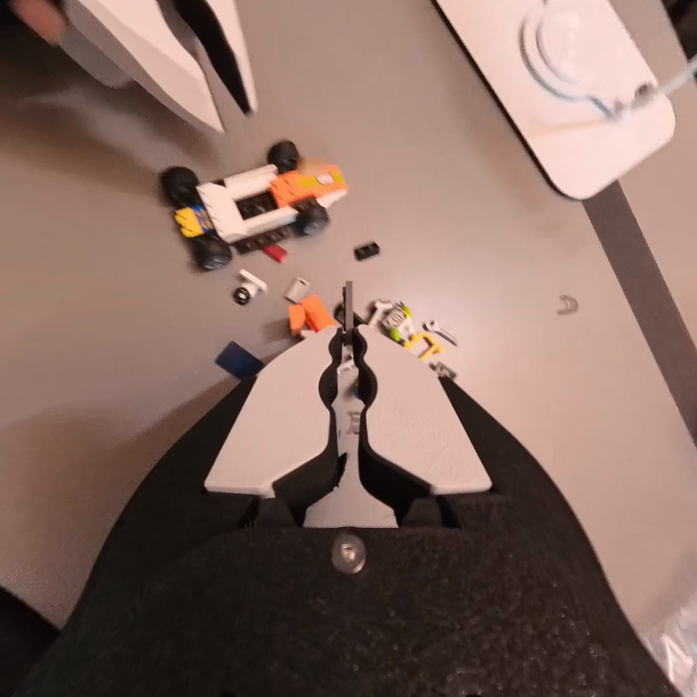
How far from the camera would you say the thin dark plate near x=347, y=313 is (mm)?
=> Around 144 millimetres.
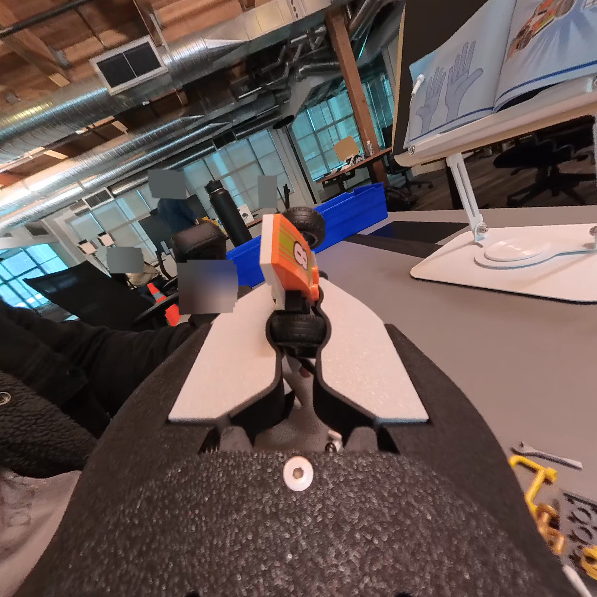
How far from the camera would you say the open booklet near x=504, y=64 is (mm)?
=> Around 235 millimetres.
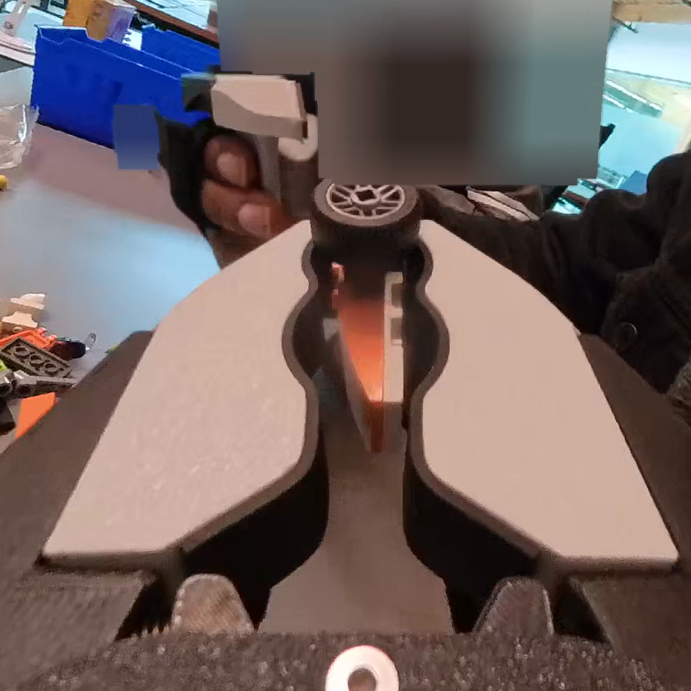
How far from the camera would you say the spot at pixel x=259, y=456 is (mm)?
=> Around 76 millimetres.
